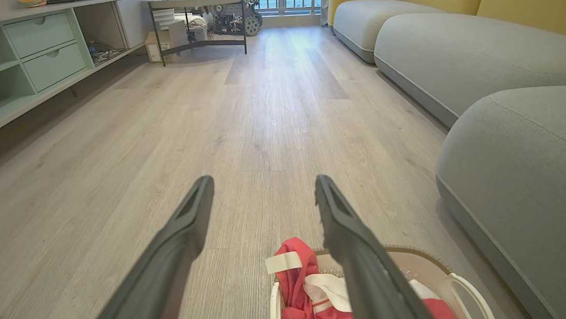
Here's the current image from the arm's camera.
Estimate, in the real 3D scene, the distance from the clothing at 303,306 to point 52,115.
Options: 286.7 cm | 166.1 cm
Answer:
166.1 cm
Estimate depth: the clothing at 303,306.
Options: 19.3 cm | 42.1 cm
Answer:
42.1 cm
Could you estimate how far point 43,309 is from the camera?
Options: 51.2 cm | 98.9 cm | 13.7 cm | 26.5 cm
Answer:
51.2 cm
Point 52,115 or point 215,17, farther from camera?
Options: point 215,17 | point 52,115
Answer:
point 215,17
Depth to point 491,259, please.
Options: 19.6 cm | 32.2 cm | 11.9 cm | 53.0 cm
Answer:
53.0 cm
